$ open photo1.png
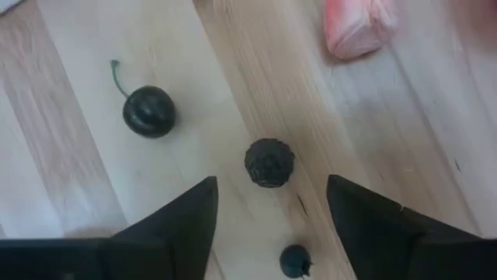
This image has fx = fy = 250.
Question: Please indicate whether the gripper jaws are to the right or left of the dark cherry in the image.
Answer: Right

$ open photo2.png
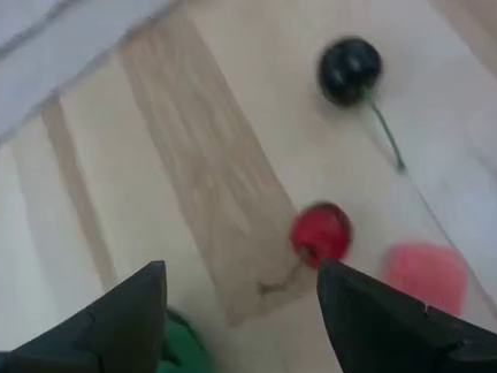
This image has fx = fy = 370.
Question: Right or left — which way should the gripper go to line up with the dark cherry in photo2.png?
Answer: Right

